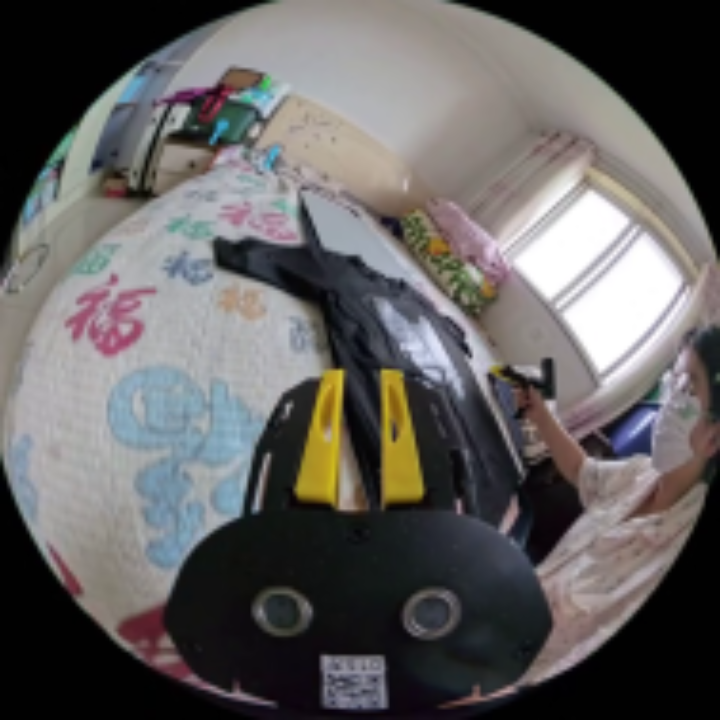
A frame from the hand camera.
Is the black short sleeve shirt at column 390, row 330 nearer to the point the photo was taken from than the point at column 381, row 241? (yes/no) yes
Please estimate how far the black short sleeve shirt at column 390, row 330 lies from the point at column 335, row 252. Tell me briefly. 37.1 cm
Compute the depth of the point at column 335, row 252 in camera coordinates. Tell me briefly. 69.7 cm from the camera.
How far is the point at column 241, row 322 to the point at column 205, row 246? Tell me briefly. Just about 27.0 cm.
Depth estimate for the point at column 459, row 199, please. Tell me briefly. About 235.4 cm.
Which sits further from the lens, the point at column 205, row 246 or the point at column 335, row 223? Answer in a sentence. It would be the point at column 335, row 223.
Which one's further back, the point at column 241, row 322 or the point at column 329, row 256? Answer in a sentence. The point at column 329, row 256 is further away.
